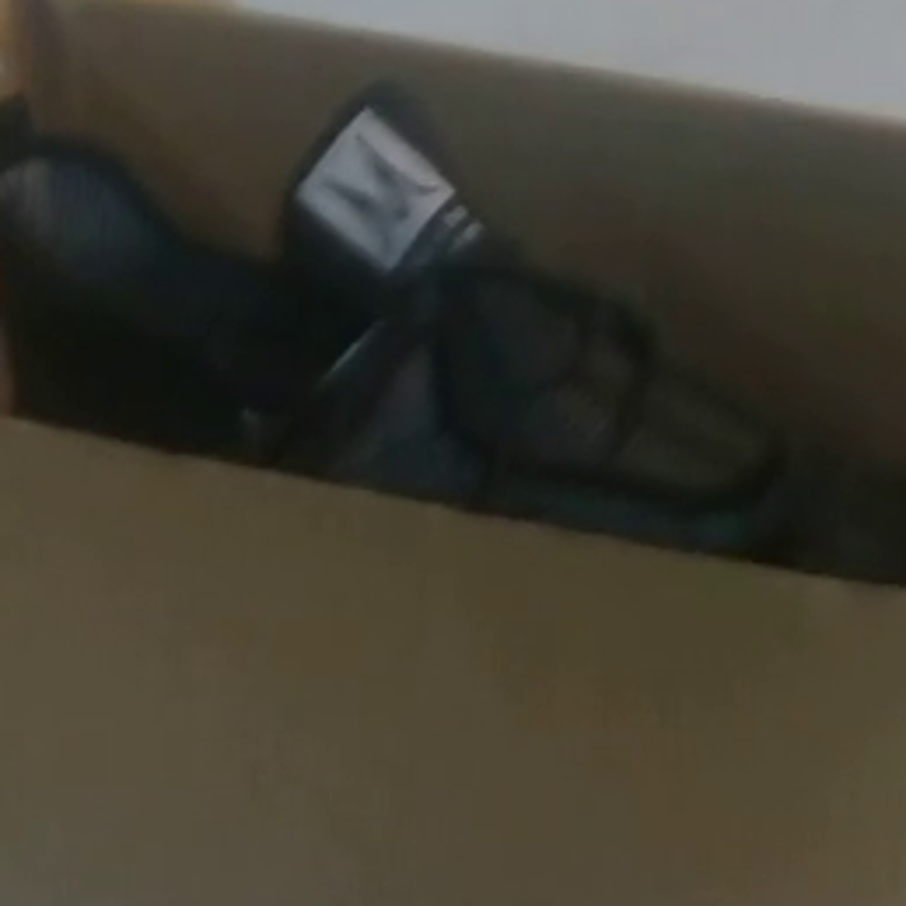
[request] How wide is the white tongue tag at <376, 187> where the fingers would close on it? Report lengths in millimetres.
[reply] 34 mm.
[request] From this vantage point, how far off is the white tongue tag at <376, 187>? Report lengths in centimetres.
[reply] 48.7 cm.
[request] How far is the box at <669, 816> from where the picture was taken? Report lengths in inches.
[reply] 15.1 in.
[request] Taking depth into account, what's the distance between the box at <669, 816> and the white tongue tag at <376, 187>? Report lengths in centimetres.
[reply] 18.7 cm.
